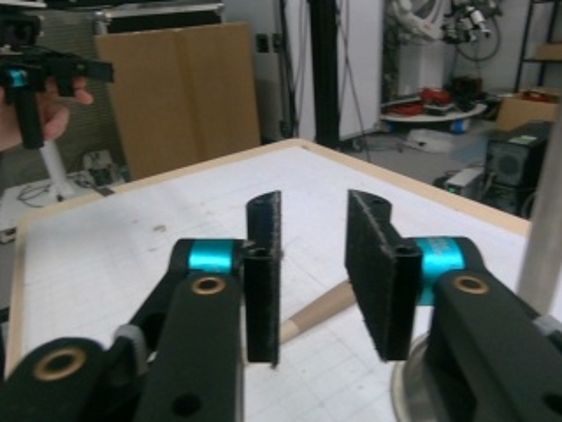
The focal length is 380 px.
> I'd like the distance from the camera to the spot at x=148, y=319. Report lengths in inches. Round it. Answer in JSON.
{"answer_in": 3}
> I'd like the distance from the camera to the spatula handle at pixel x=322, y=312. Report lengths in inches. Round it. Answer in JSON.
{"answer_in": 13}
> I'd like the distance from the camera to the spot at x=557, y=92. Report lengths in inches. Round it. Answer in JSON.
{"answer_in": 95}
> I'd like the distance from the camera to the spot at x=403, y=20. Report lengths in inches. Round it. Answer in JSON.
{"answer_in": 109}
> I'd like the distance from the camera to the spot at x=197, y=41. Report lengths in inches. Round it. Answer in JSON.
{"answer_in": 74}
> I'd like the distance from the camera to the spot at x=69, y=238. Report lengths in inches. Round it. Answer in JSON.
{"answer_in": 21}
